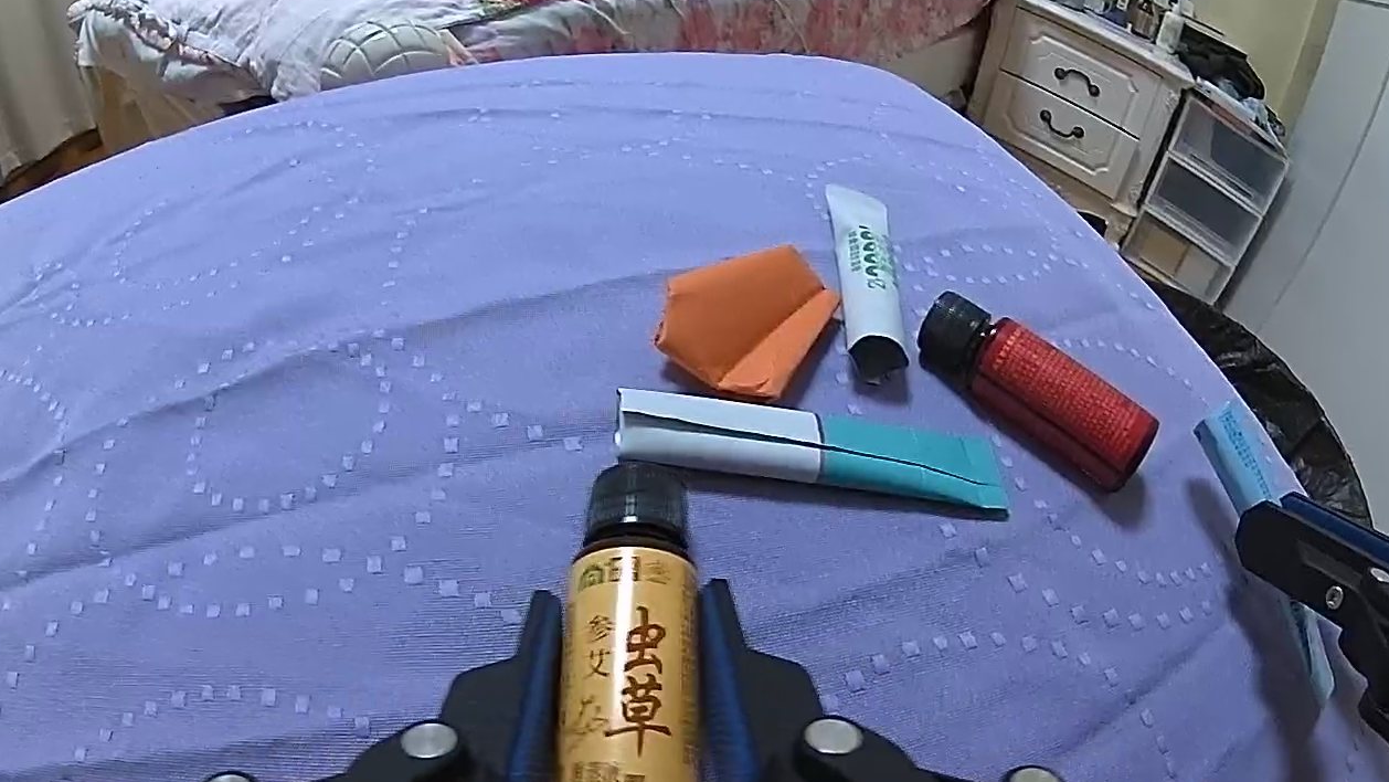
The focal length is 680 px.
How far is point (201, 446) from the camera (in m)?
0.149
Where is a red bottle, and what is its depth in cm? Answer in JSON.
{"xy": [995, 361], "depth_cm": 15.5}
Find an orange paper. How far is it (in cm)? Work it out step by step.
Location: (738, 320)
Edges: (684, 274), (807, 354)
Apparent span = sqrt((807 - 684)**2 + (354 - 274)**2) = 147 px
Actual span ~ 3.7 cm
Distance = focal length * actual span / apparent span = 680 * 3.7 / 147 = 17.1 cm
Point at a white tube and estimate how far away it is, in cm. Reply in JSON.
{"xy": [860, 221], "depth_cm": 20.5}
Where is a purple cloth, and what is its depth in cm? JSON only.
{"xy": [173, 475], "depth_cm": 14.3}
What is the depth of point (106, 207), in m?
0.236
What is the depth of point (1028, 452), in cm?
15.5
